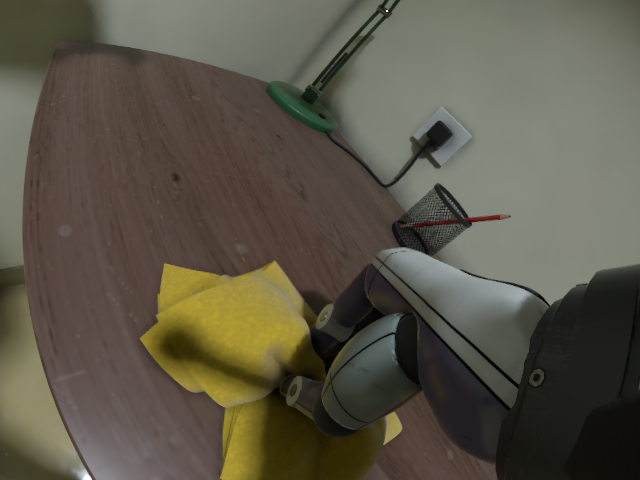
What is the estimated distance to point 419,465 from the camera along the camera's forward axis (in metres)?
0.171

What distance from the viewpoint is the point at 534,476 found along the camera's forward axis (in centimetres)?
2.5

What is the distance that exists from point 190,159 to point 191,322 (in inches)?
6.79

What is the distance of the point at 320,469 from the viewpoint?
0.125m

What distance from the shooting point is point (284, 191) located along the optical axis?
30.2 centimetres

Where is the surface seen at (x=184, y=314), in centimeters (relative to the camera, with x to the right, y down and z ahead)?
(-6.6, 3.6, 12.4)

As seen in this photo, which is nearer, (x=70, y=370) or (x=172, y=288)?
(x=70, y=370)

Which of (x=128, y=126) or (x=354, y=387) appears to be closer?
(x=354, y=387)

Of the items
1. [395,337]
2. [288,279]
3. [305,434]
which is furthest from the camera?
[288,279]

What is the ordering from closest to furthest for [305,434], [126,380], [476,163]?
[126,380] < [305,434] < [476,163]

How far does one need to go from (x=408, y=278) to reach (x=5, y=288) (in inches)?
42.38

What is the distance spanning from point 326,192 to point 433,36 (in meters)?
0.418

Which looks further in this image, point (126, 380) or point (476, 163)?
point (476, 163)

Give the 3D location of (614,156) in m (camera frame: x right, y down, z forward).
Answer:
(0.500, -0.142, 0.275)

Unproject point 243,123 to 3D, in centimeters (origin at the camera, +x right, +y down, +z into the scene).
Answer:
(-10.2, -15.5, 34.6)

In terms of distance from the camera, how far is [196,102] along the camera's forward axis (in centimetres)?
30.7

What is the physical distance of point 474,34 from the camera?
0.384 m

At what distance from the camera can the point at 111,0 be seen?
9.51 inches

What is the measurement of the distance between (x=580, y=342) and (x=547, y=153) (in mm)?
504

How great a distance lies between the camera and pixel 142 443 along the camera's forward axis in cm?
9.0

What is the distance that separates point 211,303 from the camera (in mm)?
132

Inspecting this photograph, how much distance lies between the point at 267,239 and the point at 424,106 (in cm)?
43.1

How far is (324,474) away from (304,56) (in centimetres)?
76.2
